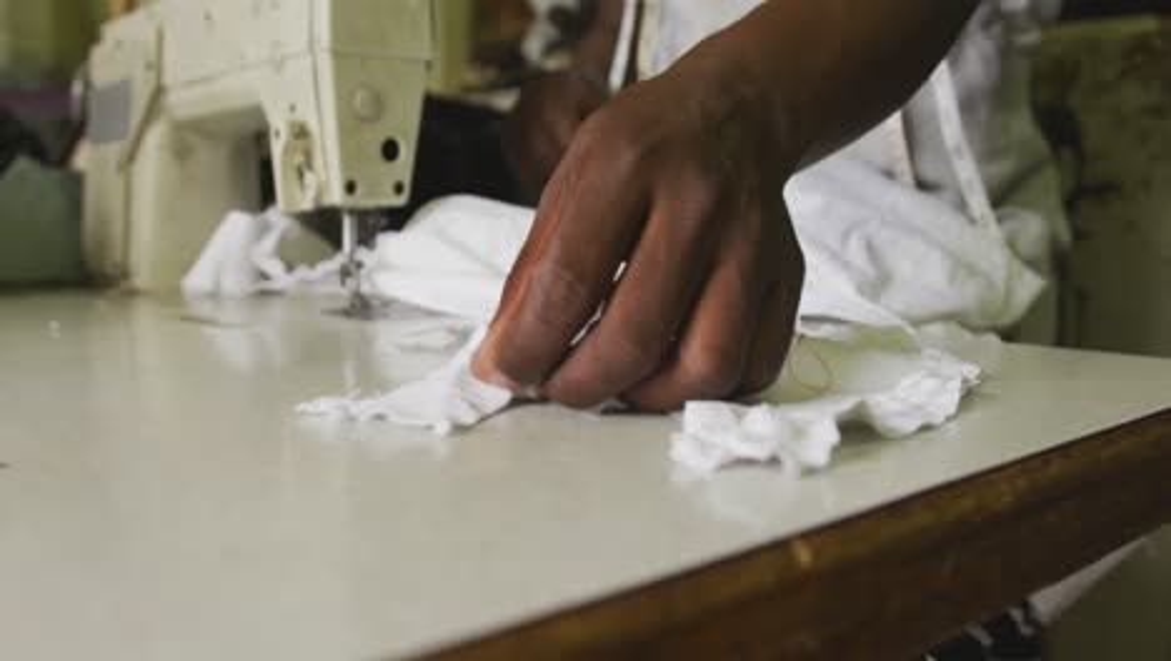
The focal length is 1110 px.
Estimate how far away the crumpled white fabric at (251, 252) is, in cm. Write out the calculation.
Opposite edges: (180, 281), (341, 264)
Actual size ≈ 15.6 cm
Size in the image = sqrt((341 - 180)^2 + (281 - 264)^2) = 162 px
Depth = focal length * actual size / size in the image = 1110 * 15.6 / 162 = 106.9 cm
